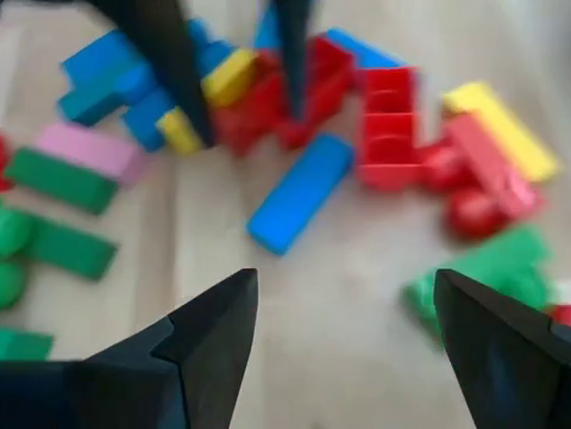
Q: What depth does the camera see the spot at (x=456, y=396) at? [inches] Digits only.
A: 7.3
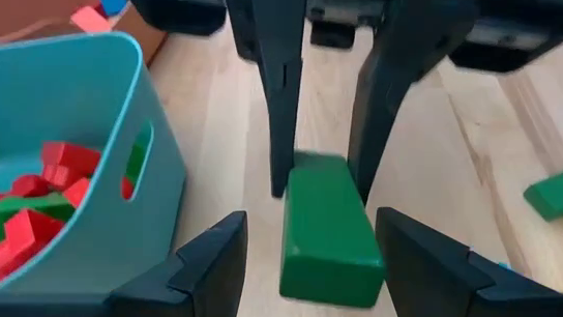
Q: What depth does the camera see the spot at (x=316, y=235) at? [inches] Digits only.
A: 3.2
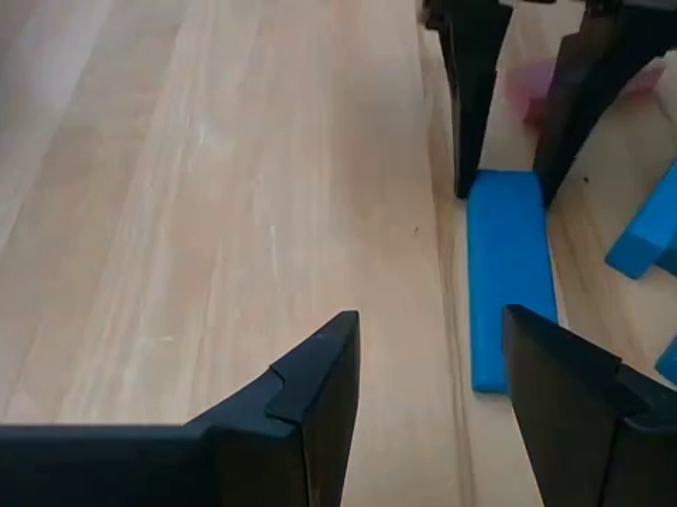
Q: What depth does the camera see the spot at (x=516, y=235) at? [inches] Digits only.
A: 6.7
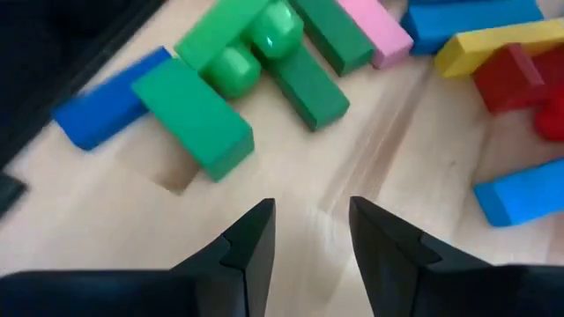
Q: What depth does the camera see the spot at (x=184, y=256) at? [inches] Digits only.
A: 5.9
